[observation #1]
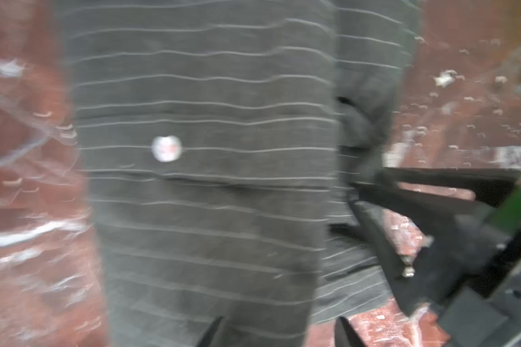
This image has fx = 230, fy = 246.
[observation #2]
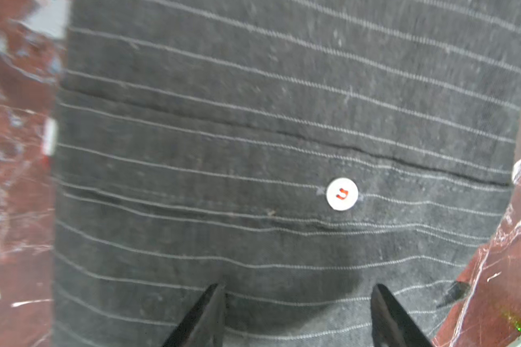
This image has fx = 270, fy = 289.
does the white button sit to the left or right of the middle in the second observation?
right
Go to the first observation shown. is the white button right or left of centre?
left
